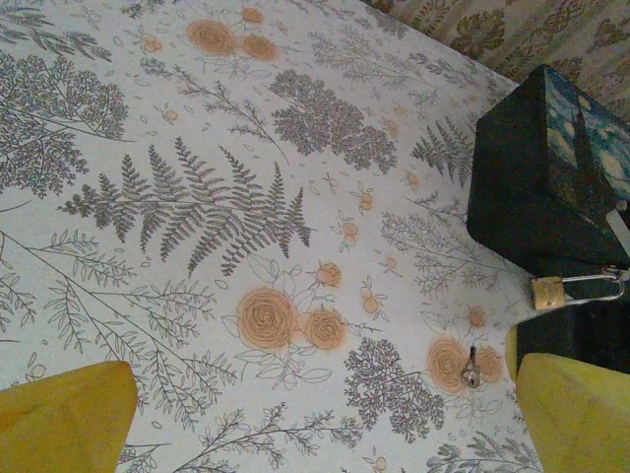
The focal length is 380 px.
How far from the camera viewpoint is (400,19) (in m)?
0.472

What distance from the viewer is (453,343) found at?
0.993 feet

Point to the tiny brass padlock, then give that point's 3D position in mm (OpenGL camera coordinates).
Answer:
(547,293), at (209, -51, -346)

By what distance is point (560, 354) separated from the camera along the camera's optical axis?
0.659ft

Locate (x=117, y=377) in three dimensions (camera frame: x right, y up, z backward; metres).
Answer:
(-0.046, -0.033, -0.088)

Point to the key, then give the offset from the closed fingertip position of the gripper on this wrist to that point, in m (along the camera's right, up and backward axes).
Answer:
(472, 369), offset (0.119, -0.070, -0.207)

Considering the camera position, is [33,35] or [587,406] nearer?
[587,406]

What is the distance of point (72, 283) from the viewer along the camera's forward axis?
20.8cm

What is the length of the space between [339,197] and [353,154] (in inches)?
2.00

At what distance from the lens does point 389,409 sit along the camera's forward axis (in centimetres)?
25.8

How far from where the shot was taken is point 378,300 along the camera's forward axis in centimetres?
28.9

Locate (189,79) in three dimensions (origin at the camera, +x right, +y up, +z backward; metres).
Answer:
(-0.100, 0.122, -0.295)

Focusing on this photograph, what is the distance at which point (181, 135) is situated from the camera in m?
0.273

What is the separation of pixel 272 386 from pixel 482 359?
0.179 m

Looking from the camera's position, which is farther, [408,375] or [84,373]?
[408,375]

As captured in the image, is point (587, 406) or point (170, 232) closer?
point (587, 406)

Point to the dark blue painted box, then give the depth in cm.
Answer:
(536,177), 30.2 cm

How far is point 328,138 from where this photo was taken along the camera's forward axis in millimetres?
332

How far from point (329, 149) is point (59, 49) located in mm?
205

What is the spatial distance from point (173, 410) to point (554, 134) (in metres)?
0.359
